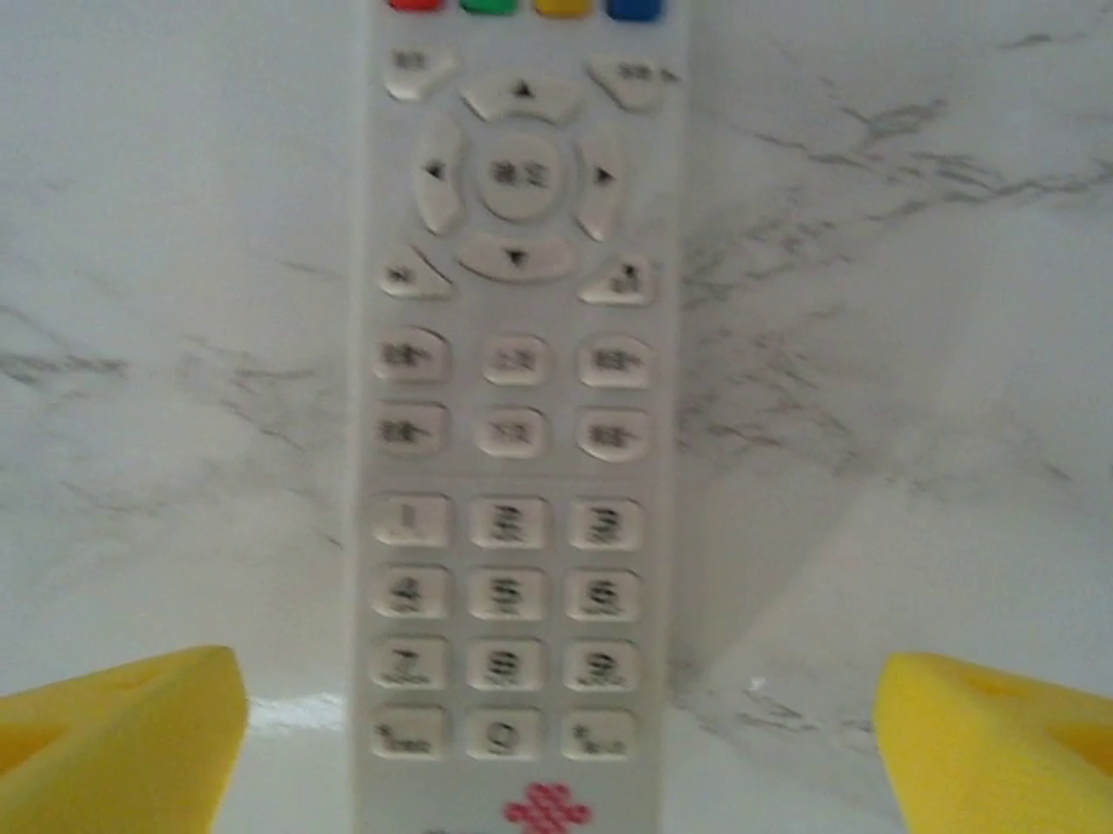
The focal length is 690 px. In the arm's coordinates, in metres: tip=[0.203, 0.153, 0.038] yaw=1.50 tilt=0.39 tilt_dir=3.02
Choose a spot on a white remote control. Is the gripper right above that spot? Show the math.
White remote control: pixel (512, 546)
Where the gripper would land: (559, 663)
Offset right in the image ≈ -0.007 m
Offset up in the image ≈ 0.018 m
Image right, in the arm's axes = (cos(yaw), sin(yaw)) = (cos(1.50), sin(1.50)) = (0.071, 0.997)
Image up, in the arm's axes = (-sin(yaw), cos(yaw)) = (-0.997, 0.071)
Move = offset right × image right + offset up × image up = -0.007 × (0.071, 0.997) + 0.018 × (-0.997, 0.071) = (-0.018, -0.006) m
Target = tip + move = (0.203, 0.153) + (-0.018, -0.006) = (0.185, 0.147) m
Distance to move = √((-0.018)² + (-0.006)²) = 0.019 m
Lined up (within 0.02 m)? 0.019 < 0.02, so yes
